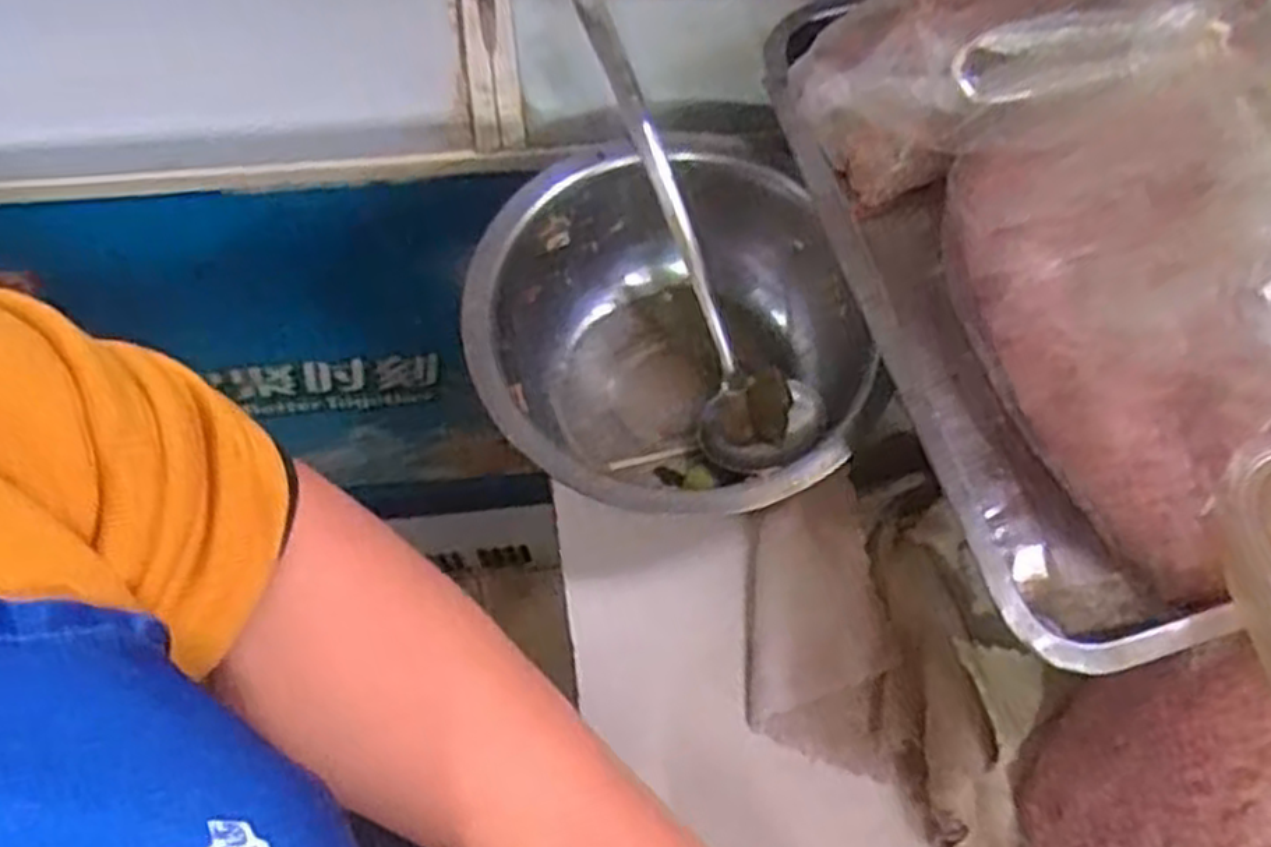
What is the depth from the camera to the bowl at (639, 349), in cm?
57.8
